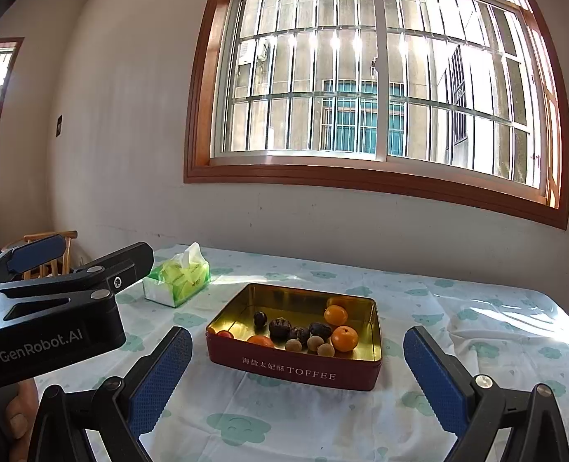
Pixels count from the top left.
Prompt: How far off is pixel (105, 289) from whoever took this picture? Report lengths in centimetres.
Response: 7.3cm

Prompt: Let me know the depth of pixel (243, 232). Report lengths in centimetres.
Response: 94.7cm

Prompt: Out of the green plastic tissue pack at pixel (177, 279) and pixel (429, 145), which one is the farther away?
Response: pixel (429, 145)

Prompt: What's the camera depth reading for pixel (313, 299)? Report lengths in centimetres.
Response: 44.3cm

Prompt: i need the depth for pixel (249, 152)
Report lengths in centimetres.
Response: 102.4cm

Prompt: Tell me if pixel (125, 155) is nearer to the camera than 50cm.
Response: no

